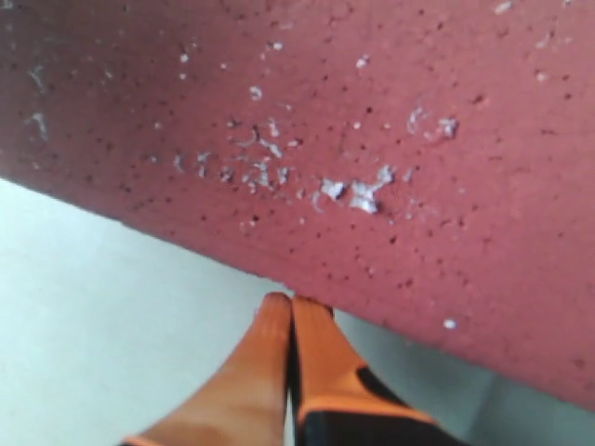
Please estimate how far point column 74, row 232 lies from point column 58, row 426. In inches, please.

3.1

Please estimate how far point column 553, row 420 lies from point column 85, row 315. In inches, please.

6.7

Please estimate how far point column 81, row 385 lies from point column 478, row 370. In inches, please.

5.9

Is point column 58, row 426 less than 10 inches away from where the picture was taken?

Yes.

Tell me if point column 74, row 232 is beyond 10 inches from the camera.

No.

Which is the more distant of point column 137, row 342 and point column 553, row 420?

point column 137, row 342

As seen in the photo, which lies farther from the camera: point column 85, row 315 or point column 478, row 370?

point column 85, row 315

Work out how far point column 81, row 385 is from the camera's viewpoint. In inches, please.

7.3

